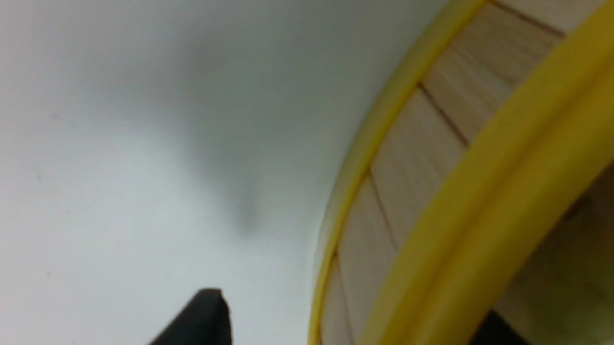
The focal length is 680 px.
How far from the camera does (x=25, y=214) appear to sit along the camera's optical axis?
13.7cm

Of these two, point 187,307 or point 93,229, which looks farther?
point 93,229

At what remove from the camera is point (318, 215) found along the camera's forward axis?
0.14 meters

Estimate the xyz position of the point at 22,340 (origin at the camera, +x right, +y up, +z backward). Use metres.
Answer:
(-0.061, -0.036, -0.147)

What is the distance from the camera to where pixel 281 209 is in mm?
138

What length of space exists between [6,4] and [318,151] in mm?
62

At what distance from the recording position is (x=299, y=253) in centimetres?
14.1

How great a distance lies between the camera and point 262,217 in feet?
0.45

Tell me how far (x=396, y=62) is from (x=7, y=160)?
77 millimetres

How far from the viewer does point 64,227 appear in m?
0.14

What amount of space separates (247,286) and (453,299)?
0.07 meters

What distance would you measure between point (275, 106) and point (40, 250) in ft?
0.19

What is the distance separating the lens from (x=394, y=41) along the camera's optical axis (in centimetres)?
12.6

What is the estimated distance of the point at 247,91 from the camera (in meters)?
0.13

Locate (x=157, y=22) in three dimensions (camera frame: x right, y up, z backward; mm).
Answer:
(-27, 27, -124)

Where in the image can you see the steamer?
(432,146)

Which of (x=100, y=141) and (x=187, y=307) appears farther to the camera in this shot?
(x=100, y=141)
